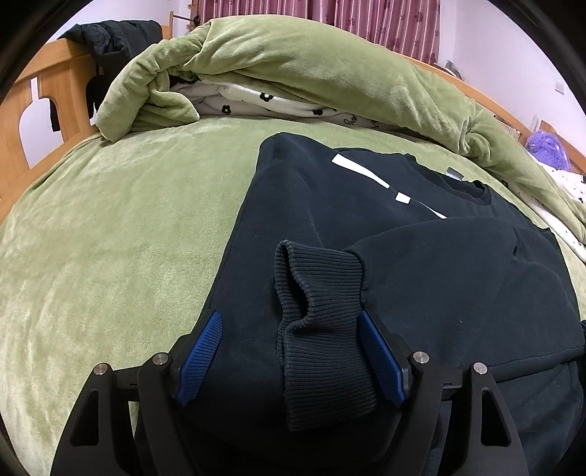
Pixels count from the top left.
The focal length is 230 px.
**Please tell me the depth of the surface at <443, 249> as seen from the camera.**
13.3 centimeters

**So how far away from us is the surface at <130, 151> in this picture?**
30.0 centimeters

**does the surface at <223, 424> sit further than 4 centimeters away from the lens
(Y/N)**
Y

**How far is the surface at <130, 151> away from the surface at <345, 134>?**
38.9 centimeters

**How much further away from here is the surface at <353, 269> than the surface at <153, 421>?**
7.2 centimeters

**depth of the surface at <345, 134>**
34.7 centimeters

**what is distance of the surface at <432, 344> to the camera**
10.0 centimeters

